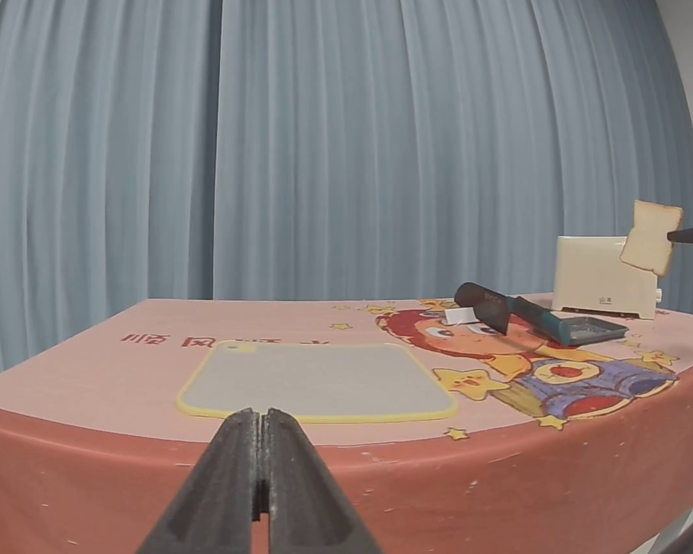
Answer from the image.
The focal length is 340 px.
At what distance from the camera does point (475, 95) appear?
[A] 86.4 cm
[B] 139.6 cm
B
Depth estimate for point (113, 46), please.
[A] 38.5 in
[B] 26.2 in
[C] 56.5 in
A
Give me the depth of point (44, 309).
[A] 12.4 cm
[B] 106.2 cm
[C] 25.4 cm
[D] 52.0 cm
B
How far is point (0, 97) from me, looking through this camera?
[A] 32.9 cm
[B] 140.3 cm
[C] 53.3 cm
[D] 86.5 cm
D
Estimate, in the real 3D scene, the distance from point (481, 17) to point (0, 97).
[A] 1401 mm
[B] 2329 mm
B
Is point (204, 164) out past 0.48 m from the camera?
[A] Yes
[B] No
A
